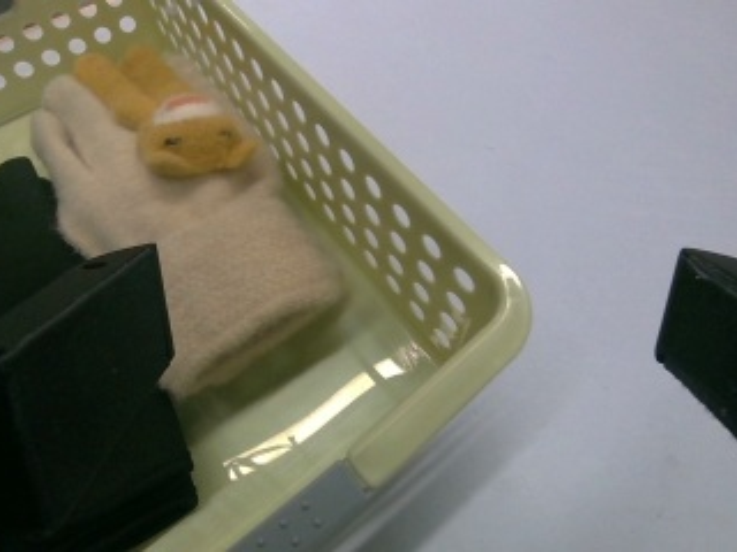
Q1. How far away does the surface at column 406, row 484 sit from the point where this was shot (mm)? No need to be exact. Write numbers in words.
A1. one hundred ninety millimetres

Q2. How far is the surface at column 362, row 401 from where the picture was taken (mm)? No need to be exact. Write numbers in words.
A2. two hundred two millimetres

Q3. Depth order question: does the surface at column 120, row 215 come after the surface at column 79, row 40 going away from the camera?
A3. no

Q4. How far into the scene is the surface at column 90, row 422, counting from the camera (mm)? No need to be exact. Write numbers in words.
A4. seventy-one millimetres

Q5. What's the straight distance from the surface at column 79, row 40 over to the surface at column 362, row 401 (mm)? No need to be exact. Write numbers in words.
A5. two hundred fifty-two millimetres

